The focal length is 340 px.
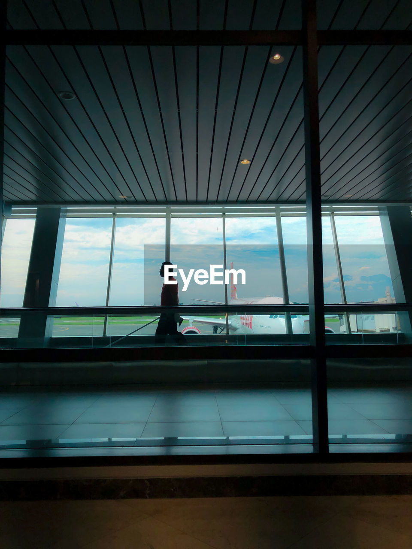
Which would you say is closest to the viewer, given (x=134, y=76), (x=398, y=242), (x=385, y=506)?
(x=385, y=506)

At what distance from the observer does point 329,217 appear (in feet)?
26.5

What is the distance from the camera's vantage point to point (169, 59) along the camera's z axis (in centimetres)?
298

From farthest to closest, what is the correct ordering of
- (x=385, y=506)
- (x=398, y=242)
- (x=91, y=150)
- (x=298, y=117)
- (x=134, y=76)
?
(x=398, y=242) > (x=91, y=150) > (x=298, y=117) > (x=134, y=76) > (x=385, y=506)

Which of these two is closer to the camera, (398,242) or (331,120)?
(331,120)

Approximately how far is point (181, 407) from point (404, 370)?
2987 millimetres

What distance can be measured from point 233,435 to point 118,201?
5647 millimetres

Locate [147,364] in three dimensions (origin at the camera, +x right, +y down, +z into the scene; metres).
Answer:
(-0.77, 1.19, 4.45)

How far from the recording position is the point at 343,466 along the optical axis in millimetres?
2266

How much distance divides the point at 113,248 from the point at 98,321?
358 centimetres

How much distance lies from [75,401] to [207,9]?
411 centimetres

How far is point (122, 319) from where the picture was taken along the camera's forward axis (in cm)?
444

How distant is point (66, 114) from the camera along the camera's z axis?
379cm

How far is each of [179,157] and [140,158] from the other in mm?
585

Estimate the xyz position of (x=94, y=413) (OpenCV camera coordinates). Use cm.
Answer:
(-118, 148, 356)

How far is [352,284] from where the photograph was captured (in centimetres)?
805

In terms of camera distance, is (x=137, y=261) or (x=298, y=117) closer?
(x=298, y=117)

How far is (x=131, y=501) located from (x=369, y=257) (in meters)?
7.55

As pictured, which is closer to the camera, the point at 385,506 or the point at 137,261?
the point at 385,506

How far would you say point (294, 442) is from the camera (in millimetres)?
2445

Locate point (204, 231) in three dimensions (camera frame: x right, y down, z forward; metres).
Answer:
(-0.03, -1.04, 8.07)

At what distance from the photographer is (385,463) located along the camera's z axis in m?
2.27

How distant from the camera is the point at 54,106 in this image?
11.9ft
